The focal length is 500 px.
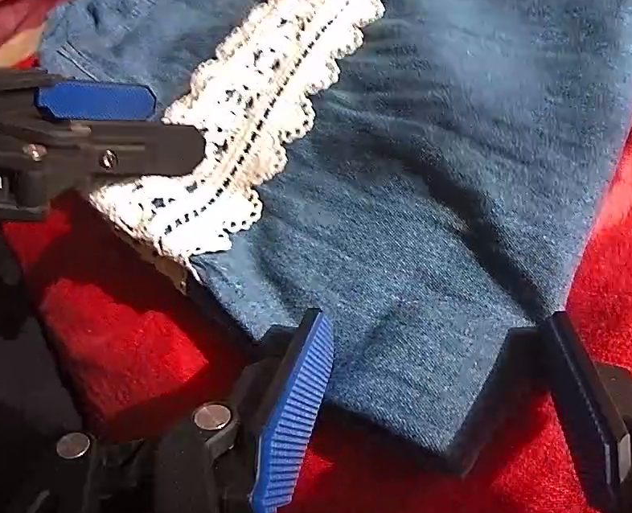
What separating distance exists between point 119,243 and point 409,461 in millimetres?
144

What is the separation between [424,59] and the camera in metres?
0.165

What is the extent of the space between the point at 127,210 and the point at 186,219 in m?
0.021

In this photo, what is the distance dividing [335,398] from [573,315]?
65 mm

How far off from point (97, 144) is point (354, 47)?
0.102 m

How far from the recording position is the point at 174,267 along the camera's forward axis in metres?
0.157

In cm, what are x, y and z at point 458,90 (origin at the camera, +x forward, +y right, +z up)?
(15.5, 4.7, 5.6)

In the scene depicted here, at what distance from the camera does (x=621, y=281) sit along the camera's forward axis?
114 millimetres

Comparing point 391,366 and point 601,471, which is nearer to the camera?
point 601,471

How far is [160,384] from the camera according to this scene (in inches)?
6.39

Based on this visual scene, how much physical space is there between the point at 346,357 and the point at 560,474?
5.9 cm

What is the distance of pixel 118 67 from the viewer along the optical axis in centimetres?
24.7

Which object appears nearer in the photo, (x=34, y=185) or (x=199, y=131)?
(x=34, y=185)

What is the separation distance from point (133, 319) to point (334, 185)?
9.3 cm

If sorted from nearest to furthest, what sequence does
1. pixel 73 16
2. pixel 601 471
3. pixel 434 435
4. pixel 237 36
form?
pixel 601 471, pixel 434 435, pixel 237 36, pixel 73 16

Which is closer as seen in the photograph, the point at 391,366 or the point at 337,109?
the point at 391,366

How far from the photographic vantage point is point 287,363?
0.099 meters

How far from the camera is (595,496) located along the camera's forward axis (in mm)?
67

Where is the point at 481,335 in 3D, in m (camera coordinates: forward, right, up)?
(0.115, 0.040, -0.020)

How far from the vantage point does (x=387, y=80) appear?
0.542 feet

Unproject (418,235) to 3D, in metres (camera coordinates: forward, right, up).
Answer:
(0.132, 0.028, 0.006)

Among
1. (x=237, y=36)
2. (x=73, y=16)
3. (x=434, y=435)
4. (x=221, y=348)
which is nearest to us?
(x=434, y=435)

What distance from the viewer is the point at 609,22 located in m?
0.149
